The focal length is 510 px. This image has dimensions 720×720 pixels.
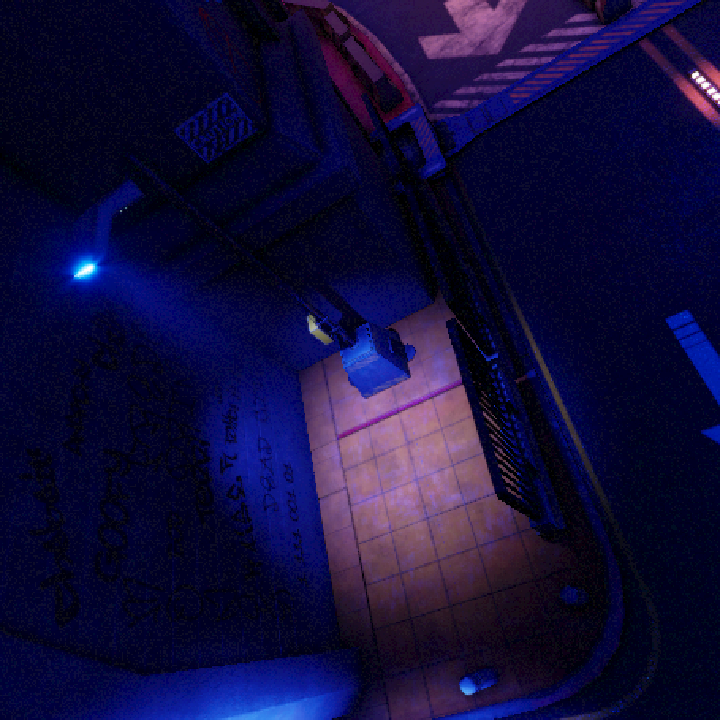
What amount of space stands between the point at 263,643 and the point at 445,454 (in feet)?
13.1

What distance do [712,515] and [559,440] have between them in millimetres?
2257

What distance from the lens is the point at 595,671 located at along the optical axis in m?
6.34

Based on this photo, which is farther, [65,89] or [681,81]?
[681,81]

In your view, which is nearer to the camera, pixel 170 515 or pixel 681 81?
pixel 170 515

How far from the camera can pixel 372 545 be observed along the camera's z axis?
8720mm

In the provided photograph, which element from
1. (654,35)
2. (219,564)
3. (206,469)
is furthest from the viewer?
(654,35)

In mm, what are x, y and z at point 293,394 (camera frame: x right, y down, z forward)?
(-1345, 748, 10667)

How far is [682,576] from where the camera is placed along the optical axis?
252 inches

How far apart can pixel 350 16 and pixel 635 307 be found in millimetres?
14070

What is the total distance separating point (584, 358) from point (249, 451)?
585 cm

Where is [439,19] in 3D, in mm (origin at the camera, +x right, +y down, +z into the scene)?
(2248, -9395, 14263)

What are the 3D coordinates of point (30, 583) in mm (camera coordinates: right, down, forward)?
(-3014, 2071, 4853)

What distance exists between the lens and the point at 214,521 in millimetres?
7148

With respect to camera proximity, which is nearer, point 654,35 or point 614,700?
point 614,700

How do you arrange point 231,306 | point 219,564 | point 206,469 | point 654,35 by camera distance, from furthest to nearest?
point 654,35 → point 231,306 → point 206,469 → point 219,564

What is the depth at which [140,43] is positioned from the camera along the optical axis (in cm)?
604

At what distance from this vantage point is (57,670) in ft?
14.4

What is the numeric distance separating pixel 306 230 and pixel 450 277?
7.81ft

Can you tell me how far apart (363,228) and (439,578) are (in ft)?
18.8

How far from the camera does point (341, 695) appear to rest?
733 centimetres

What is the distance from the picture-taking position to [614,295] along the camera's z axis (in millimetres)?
8488

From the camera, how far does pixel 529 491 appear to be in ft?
21.9
